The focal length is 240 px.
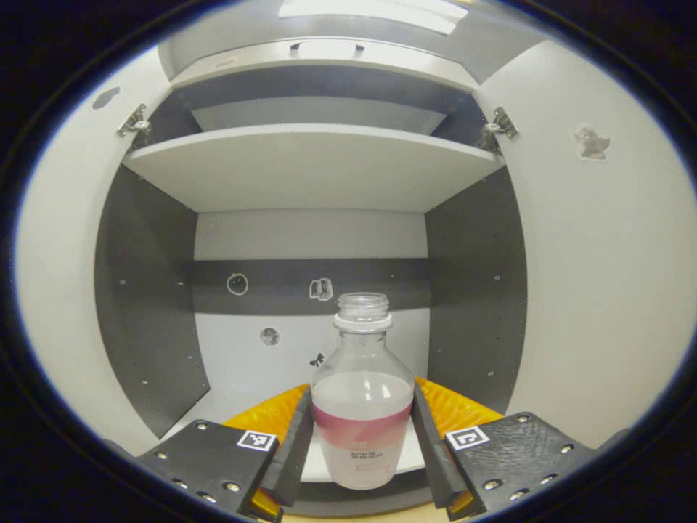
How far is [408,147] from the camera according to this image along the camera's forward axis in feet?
0.807

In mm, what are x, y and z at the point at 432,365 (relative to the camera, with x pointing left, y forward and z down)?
(-190, 454, 269)

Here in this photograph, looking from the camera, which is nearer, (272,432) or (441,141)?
(272,432)

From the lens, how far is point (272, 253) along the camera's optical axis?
0.451m

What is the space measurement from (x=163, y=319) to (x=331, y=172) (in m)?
0.387

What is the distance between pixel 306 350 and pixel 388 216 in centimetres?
37.3

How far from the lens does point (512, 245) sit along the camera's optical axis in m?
0.251

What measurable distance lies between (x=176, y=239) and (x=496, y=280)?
0.552 meters

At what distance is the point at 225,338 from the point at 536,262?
541 millimetres

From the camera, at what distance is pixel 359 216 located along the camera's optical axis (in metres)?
0.499

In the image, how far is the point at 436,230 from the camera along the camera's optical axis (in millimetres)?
469

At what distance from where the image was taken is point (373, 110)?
1.188ft

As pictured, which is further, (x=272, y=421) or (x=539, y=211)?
(x=539, y=211)

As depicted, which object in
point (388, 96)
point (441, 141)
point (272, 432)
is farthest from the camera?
point (388, 96)

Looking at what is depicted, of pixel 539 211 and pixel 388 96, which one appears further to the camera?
pixel 388 96

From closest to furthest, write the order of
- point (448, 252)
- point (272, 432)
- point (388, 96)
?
point (272, 432) < point (388, 96) < point (448, 252)

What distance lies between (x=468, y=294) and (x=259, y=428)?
374mm

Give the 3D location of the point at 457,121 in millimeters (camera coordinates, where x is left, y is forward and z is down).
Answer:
(-202, 325, -300)

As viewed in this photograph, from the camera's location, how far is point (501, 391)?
234 mm

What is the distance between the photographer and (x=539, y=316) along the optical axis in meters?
0.196

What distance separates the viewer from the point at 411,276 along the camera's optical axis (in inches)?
19.55

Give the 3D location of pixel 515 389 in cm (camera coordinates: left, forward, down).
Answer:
(-22.3, 20.3, 19.3)

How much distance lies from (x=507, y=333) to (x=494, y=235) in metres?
0.161
